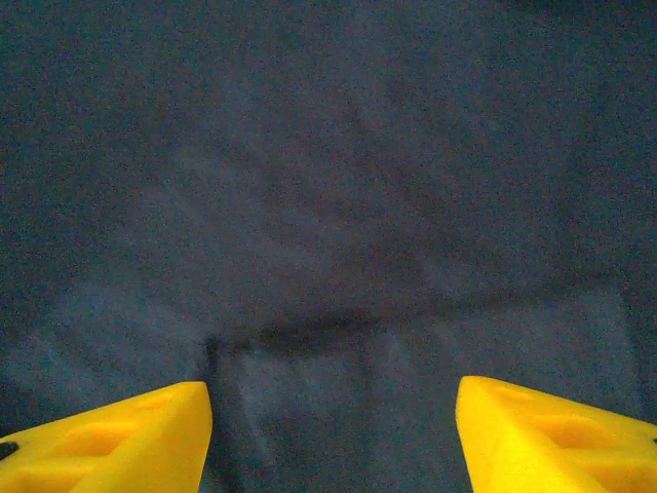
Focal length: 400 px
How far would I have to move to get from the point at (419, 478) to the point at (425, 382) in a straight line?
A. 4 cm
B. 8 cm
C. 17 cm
A
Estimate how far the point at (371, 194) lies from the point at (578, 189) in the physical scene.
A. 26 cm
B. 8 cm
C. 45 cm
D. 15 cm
B
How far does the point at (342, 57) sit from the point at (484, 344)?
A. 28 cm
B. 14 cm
B
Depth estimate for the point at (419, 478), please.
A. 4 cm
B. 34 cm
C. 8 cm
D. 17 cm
D
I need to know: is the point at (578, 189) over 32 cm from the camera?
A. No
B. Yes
A
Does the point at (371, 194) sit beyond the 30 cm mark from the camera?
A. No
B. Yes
A
